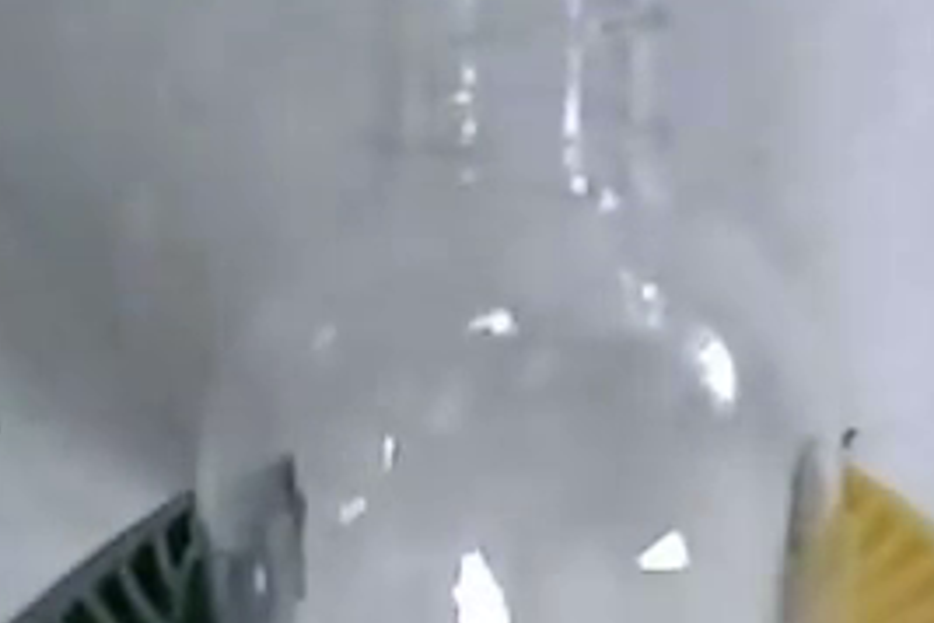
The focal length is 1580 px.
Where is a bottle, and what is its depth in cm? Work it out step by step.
Location: (512, 460)
Opposite edges: (201, 489), (830, 489)
Span in the image = 830 - 201 = 629 px
Actual span ~ 5.7 cm
Depth = focal length * actual span / span in the image = 1580 * 5.7 / 629 = 14.3 cm
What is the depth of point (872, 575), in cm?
12.9
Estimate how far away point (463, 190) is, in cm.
13.2
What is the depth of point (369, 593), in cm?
13.5
